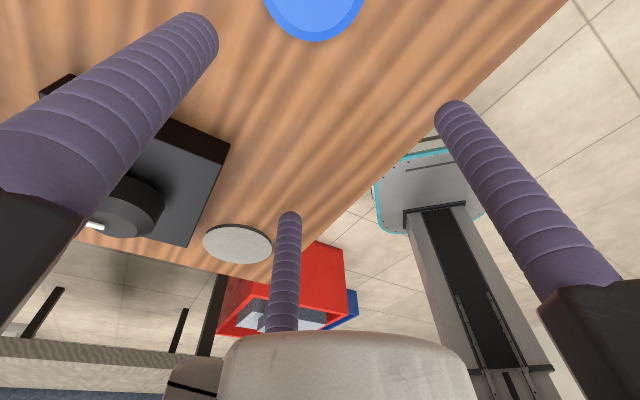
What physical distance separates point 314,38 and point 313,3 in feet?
0.069

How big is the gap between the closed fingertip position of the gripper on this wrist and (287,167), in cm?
14.3

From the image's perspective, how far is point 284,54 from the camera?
0.194 m

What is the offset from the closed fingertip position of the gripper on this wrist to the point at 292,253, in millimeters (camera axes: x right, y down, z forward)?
(-15, 66, 15)

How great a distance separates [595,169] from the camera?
4.351 ft

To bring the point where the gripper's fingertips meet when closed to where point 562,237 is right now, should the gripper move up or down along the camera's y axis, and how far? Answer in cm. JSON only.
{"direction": "down", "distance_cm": 4.3}

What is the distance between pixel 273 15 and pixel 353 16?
0.054 m

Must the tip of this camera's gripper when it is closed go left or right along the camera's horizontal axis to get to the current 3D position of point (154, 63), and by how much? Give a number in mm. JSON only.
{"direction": "left", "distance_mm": 39}

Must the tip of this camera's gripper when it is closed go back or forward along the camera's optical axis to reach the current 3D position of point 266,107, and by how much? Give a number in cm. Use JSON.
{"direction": "forward", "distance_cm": 8.8}

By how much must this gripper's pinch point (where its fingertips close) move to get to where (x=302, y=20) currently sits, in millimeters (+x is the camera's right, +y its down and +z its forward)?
(-10, -87, 33)

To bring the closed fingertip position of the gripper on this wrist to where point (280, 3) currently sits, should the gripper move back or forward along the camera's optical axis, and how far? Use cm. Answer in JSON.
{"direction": "forward", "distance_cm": 2.6}

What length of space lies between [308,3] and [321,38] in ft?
0.075

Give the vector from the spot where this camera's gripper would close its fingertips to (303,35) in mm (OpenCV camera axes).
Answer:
(-10, -83, 43)

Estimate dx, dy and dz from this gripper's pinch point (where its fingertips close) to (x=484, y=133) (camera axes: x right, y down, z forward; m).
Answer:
(0.064, 0.008, -0.040)

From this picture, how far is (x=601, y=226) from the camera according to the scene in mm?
1701

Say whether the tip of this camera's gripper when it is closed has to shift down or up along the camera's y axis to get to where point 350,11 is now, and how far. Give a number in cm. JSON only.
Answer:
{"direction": "up", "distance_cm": 9.2}

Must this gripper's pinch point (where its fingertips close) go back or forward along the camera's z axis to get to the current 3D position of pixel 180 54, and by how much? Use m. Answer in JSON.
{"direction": "back", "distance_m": 0.066}

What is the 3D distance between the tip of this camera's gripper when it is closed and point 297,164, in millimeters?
138

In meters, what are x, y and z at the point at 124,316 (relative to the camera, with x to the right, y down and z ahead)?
(-2.136, 1.273, 2.767)

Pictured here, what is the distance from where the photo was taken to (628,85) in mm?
1004
